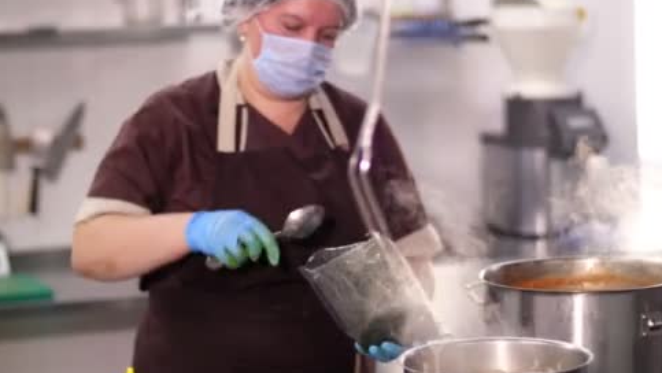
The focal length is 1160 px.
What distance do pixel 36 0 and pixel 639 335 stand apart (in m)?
2.14

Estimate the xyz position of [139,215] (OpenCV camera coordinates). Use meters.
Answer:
(-0.29, 0.04, 1.75)

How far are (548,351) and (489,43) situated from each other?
81.0 inches

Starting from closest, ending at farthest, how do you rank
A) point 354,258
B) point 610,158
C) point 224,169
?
point 354,258 → point 224,169 → point 610,158

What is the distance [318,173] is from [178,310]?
12.3 inches

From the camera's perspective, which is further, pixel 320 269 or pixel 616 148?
pixel 616 148

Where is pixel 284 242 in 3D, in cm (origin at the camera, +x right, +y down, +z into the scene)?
(-7, 8, 178)

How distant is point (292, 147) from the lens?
6.16 ft

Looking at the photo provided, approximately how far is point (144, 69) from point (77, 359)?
2.51 ft

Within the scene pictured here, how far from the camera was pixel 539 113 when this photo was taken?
9.06ft

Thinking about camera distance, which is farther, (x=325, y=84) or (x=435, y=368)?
(x=325, y=84)

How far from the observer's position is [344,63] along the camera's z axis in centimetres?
294

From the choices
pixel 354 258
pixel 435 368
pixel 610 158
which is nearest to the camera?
pixel 435 368

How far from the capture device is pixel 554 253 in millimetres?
2554

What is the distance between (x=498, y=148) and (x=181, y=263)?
132 centimetres

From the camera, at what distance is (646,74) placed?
3175 millimetres

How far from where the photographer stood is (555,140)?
273cm

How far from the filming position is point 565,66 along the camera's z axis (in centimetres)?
296

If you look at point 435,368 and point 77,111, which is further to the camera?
point 77,111

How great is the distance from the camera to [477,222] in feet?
9.74

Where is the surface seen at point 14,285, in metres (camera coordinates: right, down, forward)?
(-0.72, 0.23, 2.66)

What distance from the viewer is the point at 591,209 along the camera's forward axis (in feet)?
8.64

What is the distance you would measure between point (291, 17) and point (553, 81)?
113cm
